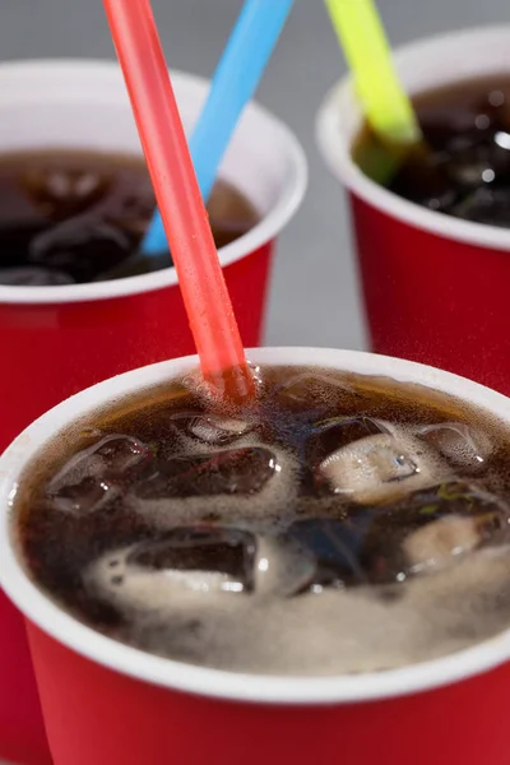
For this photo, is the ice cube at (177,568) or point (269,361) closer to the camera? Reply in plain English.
the ice cube at (177,568)
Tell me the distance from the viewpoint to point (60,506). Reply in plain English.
Looks like 13.3 inches.
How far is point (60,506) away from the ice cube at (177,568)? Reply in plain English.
roughly 1.1 inches
